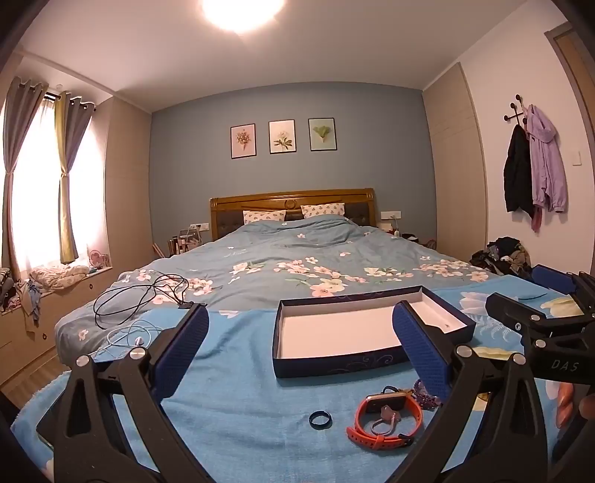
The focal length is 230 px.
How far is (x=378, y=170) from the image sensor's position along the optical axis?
241.0 centimetres

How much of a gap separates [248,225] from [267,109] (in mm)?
1385

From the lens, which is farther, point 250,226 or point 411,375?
point 250,226

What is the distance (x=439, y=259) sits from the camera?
1.006 metres

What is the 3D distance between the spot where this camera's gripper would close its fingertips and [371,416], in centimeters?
16.6

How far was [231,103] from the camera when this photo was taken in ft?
7.605

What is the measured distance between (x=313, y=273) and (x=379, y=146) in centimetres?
212.7

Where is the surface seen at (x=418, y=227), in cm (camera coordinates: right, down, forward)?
(142.3, -14.1, 250.2)

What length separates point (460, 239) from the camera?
200.2cm

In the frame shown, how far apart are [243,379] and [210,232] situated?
249.2cm

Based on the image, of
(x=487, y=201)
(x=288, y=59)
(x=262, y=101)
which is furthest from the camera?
(x=262, y=101)

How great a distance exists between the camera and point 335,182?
244.1 centimetres

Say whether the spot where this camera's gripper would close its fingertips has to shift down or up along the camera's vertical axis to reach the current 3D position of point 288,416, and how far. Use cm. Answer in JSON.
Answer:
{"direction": "down", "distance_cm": 14.6}

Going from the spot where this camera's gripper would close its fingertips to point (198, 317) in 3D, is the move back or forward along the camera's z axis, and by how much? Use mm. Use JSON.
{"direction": "back", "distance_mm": 36}

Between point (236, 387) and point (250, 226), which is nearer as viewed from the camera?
point (236, 387)

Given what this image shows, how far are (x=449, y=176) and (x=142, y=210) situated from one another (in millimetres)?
3646

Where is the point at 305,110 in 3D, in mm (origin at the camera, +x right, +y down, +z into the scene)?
(55, -1482, 2327)

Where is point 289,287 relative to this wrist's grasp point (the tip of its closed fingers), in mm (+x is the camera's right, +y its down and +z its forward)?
(-34, 109, 555)

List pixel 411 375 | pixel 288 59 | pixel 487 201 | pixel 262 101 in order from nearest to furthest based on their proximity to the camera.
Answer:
1. pixel 411 375
2. pixel 487 201
3. pixel 288 59
4. pixel 262 101

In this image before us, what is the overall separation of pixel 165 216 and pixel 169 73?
173.1cm

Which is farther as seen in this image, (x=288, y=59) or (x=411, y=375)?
(x=288, y=59)

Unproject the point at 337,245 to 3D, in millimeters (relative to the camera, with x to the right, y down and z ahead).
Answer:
(257, 40, 1578)

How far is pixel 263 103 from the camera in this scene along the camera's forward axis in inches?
91.29

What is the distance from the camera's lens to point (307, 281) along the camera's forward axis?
735mm

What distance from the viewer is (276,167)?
7.956 feet

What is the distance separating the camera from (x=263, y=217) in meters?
2.269

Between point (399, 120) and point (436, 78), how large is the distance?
2.590 ft
